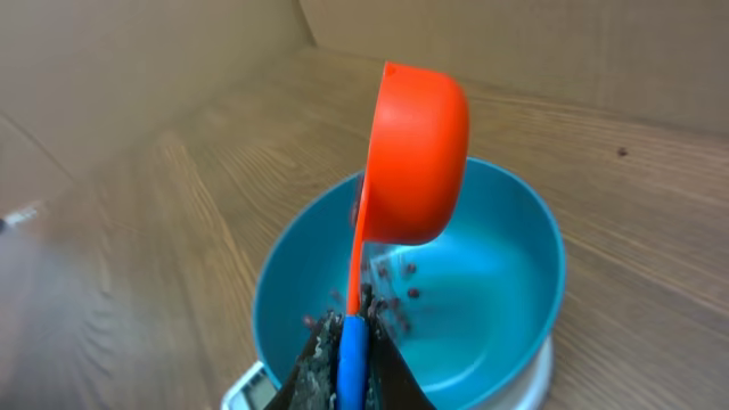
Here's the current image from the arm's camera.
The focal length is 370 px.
how far is pixel <155, 355> from pixel <369, 106> in real life
42.5 centimetres
how far away is pixel <237, 82> from pixel <557, 78>
73.5 centimetres
Depth check: which is nearer the camera, pixel <63, 277> or pixel <169, 287>?
pixel <169, 287>
How far off is pixel <557, 78> from whoever took this picture?
39.7 centimetres
